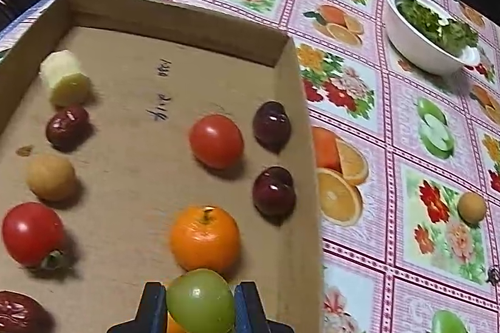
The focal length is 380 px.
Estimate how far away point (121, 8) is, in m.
0.29
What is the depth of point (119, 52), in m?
0.29
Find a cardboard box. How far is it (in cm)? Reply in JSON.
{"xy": [164, 65], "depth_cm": 29.1}
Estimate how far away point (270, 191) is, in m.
0.21
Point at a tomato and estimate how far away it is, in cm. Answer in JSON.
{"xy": [215, 137], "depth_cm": 22.2}
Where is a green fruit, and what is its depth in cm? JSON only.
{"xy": [198, 298], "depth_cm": 11.3}
